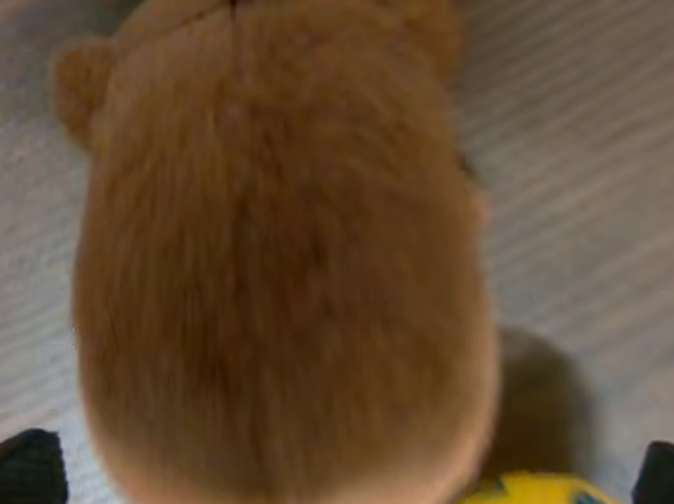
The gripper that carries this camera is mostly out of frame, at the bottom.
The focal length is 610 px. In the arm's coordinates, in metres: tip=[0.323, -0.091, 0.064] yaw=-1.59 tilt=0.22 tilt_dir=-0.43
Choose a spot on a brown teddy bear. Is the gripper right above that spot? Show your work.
Brown teddy bear: at (241, 447)
Spot straight below the gripper: (318, 328)
Offset right in the picture ≈ -0.014 m
Offset up in the picture ≈ 0.013 m, ignoring height (the point only appears below the landing spot because of the viewpoint)
Picture right, in the arm's axes = (cos(yaw), sin(yaw)) = (cos(-1.59), sin(-1.59)) = (-0.019, -1.000)
Picture up, in the arm's axes = (-sin(yaw), cos(yaw)) = (1.000, -0.019)
Move = offset right × picture right + offset up × picture up = -0.014 × (-0.019, -1.000) + 0.013 × (1.000, -0.019) = (0.013, 0.014) m
Target = tip + move = (0.323, -0.091) + (0.013, 0.014) = (0.336, -0.077) m
Length of the move = √(0.013² + 0.014²) = 0.019 m
Lined up (within 0.02 m)? 0.019 < 0.02, so yes
